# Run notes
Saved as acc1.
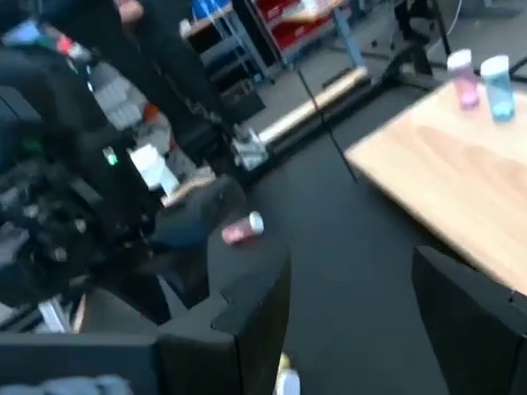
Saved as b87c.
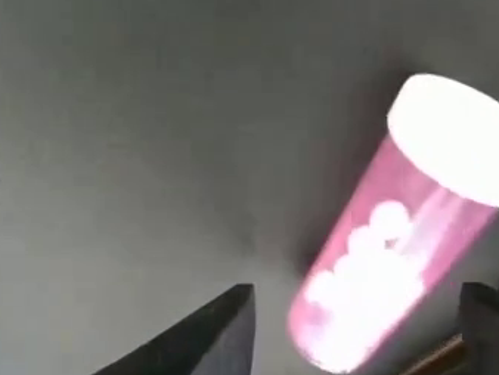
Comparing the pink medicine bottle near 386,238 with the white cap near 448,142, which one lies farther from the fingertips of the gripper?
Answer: the white cap
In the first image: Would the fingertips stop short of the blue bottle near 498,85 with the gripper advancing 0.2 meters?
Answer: yes
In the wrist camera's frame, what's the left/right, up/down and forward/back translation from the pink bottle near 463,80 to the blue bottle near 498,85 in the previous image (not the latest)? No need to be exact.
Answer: right 0.02 meters / down 0.02 meters / back 0.05 meters
